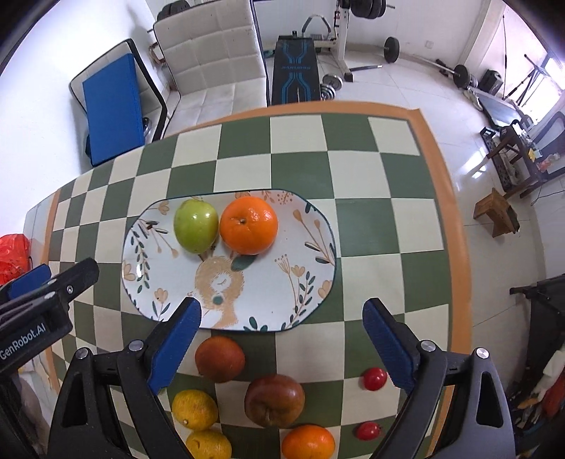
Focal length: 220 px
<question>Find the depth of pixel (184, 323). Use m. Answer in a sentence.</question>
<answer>Relative to the camera, pixel (184, 323) sits at a depth of 0.092 m.</answer>
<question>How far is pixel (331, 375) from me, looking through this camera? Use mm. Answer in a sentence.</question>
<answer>From where the picture was taken, pixel (331, 375) is about 220 mm away.</answer>
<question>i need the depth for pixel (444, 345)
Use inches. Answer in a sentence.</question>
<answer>Pixel (444, 345) lies at roughly 8.3 in from the camera.</answer>
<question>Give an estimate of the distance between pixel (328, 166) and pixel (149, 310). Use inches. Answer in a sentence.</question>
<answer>The vector from pixel (328, 166) to pixel (149, 310) has a length of 12.0 in.</answer>
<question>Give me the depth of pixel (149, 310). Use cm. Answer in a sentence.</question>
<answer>Pixel (149, 310) appears at a camera distance of 23.0 cm.</answer>
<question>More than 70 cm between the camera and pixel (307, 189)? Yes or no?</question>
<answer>No.</answer>
